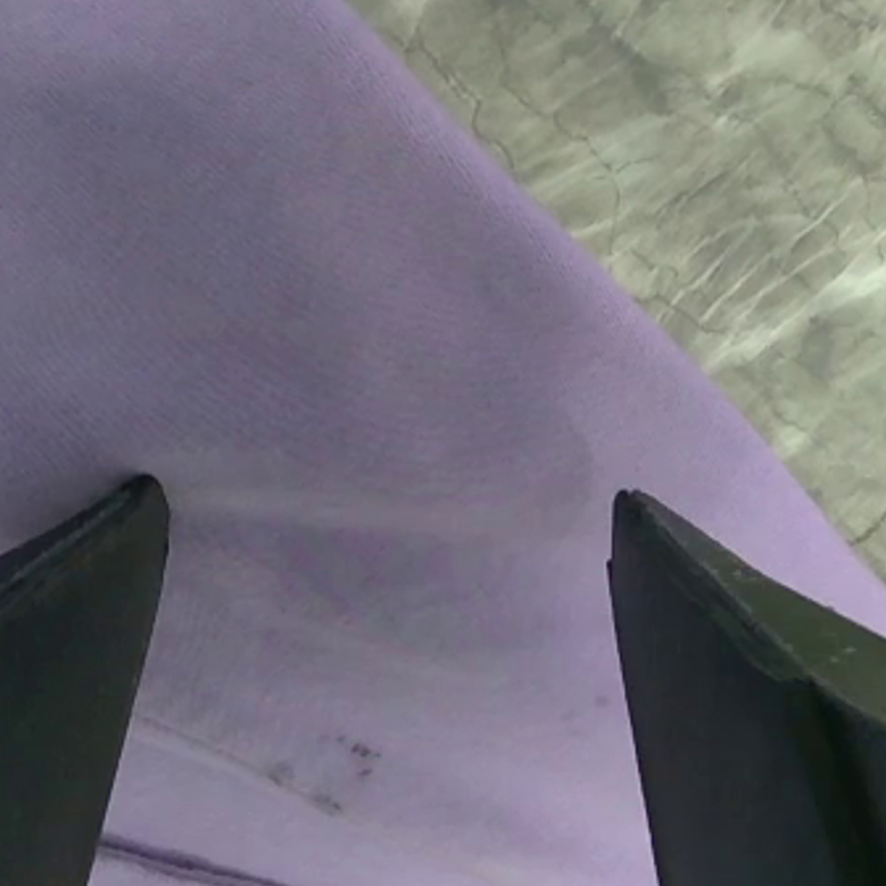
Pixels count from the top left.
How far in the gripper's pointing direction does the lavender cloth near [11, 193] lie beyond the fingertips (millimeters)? 15mm
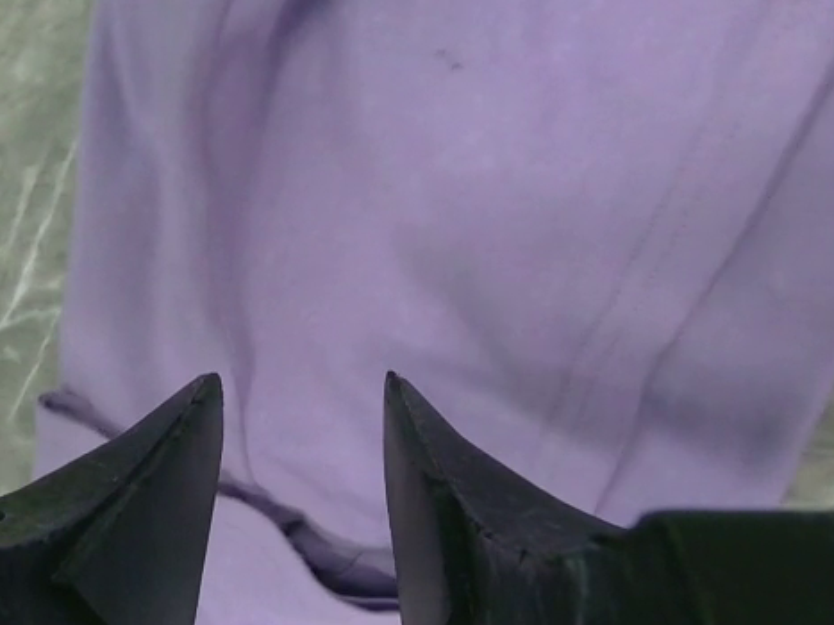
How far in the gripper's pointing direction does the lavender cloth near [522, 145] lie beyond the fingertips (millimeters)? 77mm
